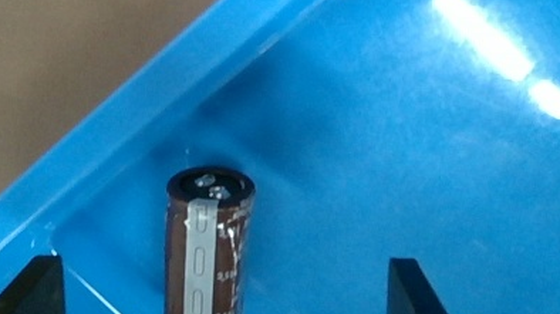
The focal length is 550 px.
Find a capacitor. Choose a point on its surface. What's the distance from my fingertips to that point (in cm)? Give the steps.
Where the fingertips would meet: at (225, 288), depth ≈ 16.4 cm
Capacitor: at (209, 263), depth ≈ 17.6 cm
Forward = object depth − fingertip depth = 17.6 − 16.4 = 1.2 cm
Right of the fingertips ≈ -0.6 cm
Down from the fingertips ≈ -0.3 cm
Total distance = √(forward² + right² + down²) = √(1.2² + (-0.6)² + (-0.3)²) = 1.4 cm
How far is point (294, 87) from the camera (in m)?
0.187
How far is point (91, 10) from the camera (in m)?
0.187
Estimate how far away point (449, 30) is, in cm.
18.0
